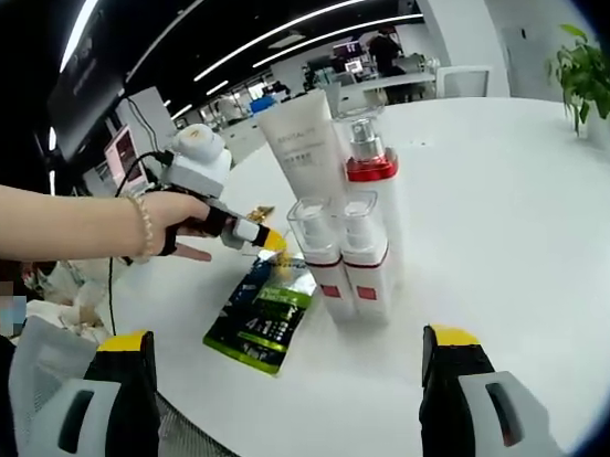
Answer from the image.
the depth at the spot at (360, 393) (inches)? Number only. 5.8
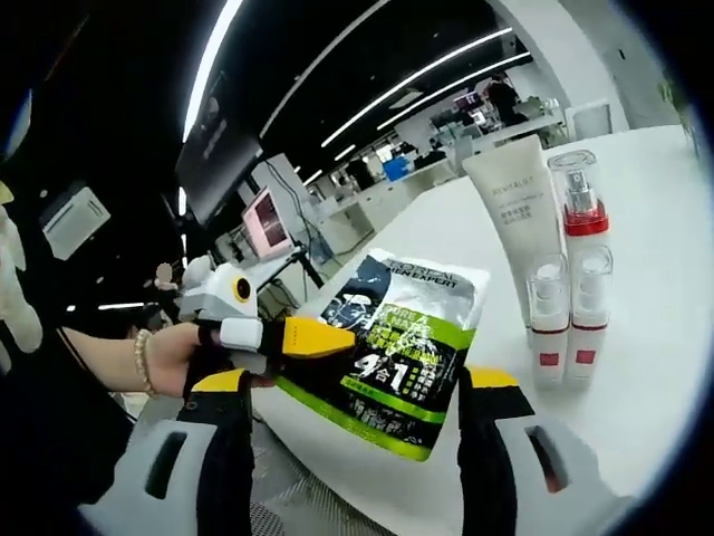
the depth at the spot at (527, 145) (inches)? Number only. 4.2
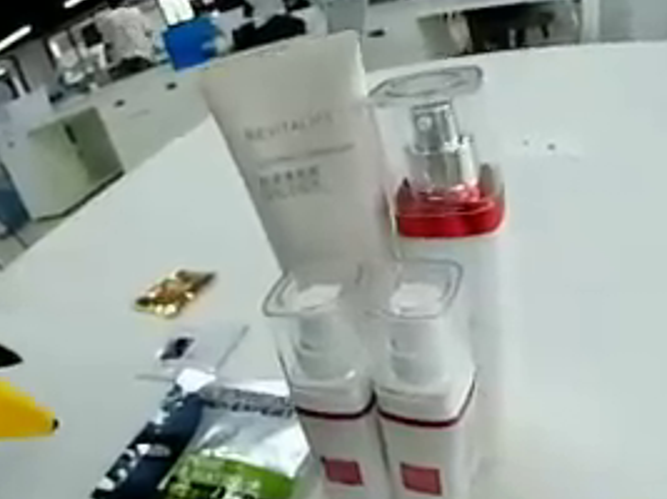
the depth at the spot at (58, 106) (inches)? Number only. 132.9
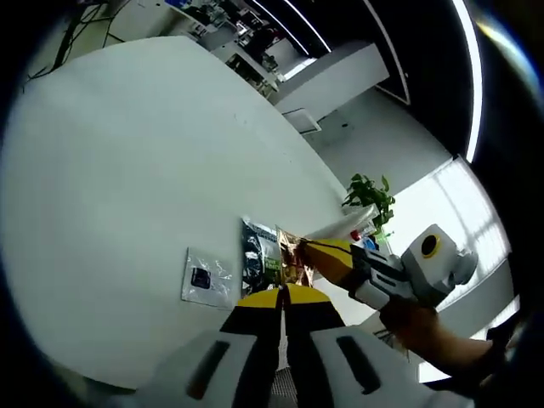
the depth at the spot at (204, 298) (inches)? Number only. 6.6
